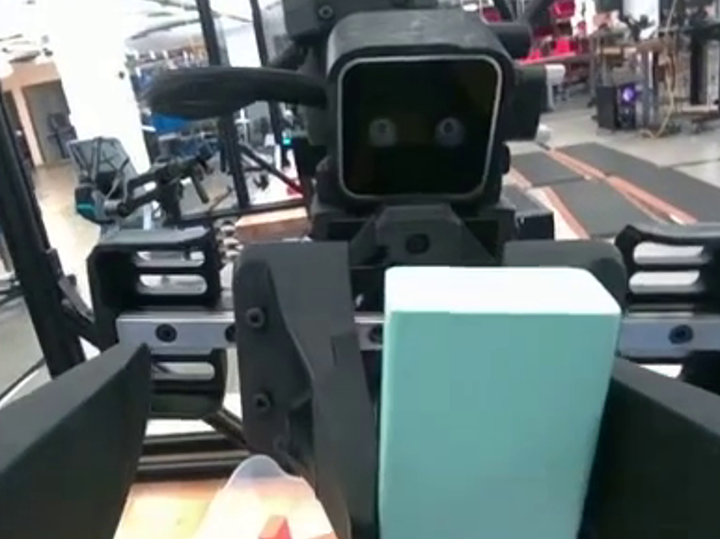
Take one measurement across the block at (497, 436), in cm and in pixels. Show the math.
True size ~ 3.2 cm
Opposite edges: (381, 435), (597, 437)
Size in pixels = sqrt((597 - 381)**2 + (437 - 435)**2) = 216 px
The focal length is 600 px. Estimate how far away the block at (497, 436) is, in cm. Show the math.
Distance = focal length * true size / size in pixels = 600 * 3.2 / 216 = 8.9 cm
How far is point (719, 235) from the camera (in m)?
0.166
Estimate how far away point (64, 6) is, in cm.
479.1
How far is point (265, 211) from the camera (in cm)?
202.0
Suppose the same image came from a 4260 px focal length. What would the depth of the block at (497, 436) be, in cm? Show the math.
Distance = focal length * true size / size in pixels = 4260 * 3.2 / 216 = 63.1 cm
